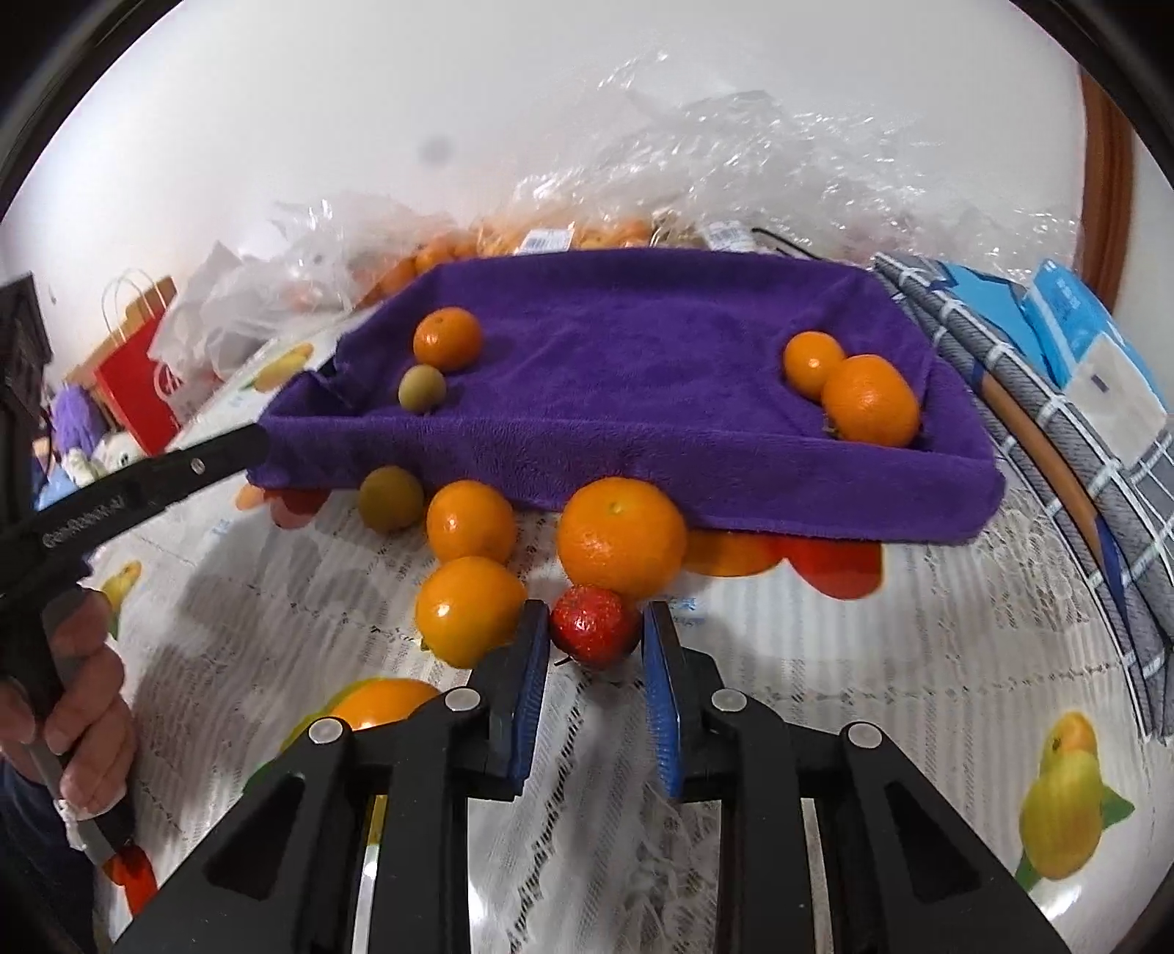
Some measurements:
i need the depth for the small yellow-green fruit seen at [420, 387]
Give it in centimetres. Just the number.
21.4
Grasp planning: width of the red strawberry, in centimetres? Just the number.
2.4
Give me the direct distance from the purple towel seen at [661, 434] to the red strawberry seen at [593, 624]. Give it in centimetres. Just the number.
6.4
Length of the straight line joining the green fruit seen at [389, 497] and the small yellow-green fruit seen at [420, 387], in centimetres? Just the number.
7.5
